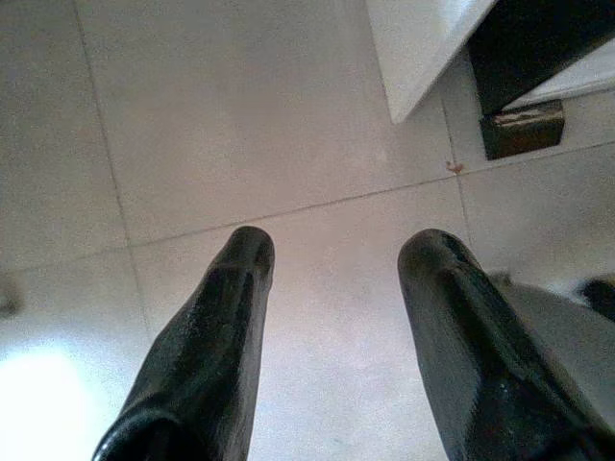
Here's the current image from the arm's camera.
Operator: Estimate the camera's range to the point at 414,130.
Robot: Approximately 646 mm.
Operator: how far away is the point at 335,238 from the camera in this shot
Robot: Approximately 661 mm.
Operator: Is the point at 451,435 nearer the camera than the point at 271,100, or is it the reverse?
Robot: The point at 451,435.
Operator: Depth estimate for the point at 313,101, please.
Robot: Approximately 657 mm.
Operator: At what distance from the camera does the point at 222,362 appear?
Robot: Approximately 58 mm.
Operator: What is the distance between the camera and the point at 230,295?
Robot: Approximately 69 mm.
